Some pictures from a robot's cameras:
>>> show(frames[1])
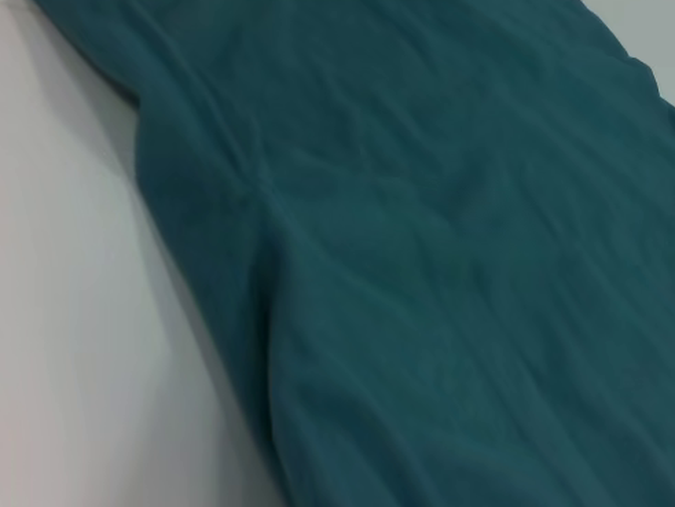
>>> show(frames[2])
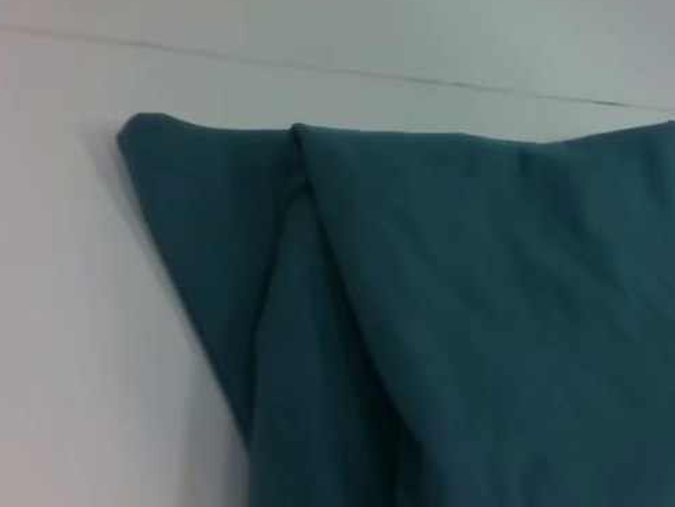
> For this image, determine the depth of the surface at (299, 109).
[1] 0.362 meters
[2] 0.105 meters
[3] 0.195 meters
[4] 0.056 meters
[1] 0.362 meters
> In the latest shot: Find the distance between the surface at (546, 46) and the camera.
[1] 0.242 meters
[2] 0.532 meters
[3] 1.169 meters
[2] 0.532 meters
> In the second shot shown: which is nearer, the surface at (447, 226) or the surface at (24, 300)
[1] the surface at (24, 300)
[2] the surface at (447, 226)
[1] the surface at (24, 300)
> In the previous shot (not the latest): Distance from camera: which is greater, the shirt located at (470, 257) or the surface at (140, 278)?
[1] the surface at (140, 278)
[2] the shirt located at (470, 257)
[2] the shirt located at (470, 257)
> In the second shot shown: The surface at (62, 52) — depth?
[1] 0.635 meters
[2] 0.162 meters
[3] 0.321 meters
[3] 0.321 meters
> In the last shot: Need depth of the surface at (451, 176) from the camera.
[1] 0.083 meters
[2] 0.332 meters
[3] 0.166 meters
[2] 0.332 meters
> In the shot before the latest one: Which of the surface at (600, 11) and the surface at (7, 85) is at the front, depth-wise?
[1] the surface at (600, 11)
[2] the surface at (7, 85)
[2] the surface at (7, 85)
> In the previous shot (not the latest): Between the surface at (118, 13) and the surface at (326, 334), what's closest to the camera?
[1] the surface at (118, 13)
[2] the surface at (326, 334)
[2] the surface at (326, 334)
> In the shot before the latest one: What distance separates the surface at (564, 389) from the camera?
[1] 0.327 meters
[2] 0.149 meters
[1] 0.327 meters
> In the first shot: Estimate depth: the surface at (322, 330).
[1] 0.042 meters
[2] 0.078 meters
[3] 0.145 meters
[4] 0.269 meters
[4] 0.269 meters
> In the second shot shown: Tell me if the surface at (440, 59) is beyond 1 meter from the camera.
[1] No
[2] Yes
[1] No
